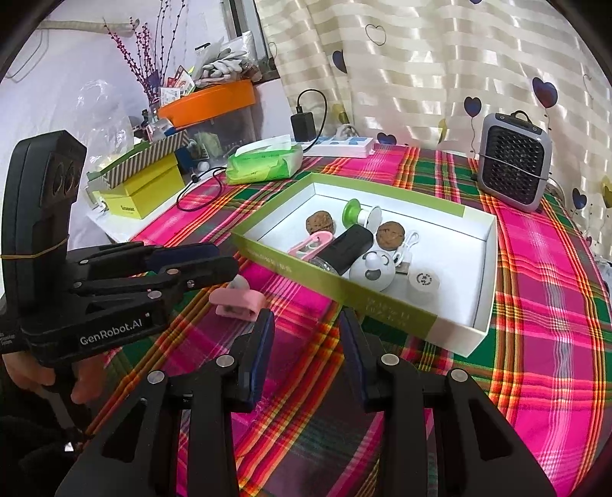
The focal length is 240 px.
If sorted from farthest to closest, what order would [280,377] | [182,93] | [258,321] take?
[182,93], [280,377], [258,321]

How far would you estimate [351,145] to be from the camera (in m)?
0.422

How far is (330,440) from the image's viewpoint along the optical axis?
110 millimetres

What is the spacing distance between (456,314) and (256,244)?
18.2 cm

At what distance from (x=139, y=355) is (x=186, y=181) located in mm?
479

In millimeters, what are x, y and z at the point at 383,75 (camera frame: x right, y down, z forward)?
(161, -368, 353)

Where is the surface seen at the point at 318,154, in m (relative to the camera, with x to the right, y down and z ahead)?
(0.028, -0.215, 0.464)

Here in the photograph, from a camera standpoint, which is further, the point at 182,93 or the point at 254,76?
the point at 254,76

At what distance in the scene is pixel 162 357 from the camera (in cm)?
16.9

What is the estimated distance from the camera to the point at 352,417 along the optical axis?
12.0cm

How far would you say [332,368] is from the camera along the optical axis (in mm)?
148

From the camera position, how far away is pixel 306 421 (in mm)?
123

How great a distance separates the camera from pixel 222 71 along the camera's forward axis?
1.300 feet

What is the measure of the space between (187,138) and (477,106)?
0.630 meters

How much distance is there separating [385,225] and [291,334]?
0.432 ft

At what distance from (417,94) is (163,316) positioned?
533 millimetres

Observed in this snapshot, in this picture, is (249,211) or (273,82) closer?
(249,211)

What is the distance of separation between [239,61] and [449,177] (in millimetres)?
543

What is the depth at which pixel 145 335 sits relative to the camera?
8.5 cm

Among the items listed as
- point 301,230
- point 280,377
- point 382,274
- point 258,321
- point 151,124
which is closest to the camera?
point 258,321

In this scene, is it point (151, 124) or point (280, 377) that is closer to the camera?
point (280, 377)

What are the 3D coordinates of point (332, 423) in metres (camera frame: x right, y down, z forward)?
(0.018, 0.104, 0.119)

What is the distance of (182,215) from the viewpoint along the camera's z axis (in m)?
0.372
